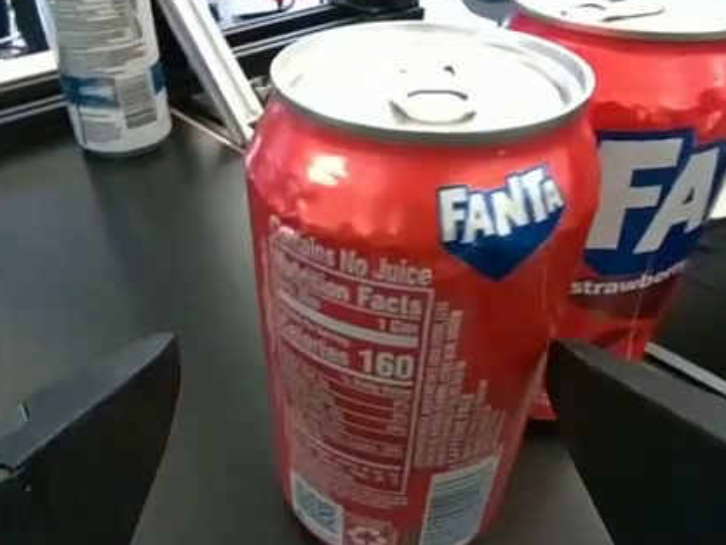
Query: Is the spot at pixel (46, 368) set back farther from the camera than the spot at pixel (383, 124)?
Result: yep
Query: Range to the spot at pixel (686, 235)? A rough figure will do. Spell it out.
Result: fifteen centimetres
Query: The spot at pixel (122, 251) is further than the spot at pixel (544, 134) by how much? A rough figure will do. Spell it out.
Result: seventeen centimetres
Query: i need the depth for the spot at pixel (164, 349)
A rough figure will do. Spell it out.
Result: nine centimetres
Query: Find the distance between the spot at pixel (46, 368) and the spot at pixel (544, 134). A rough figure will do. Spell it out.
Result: twenty centimetres
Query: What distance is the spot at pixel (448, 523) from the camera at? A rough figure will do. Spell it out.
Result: fourteen centimetres
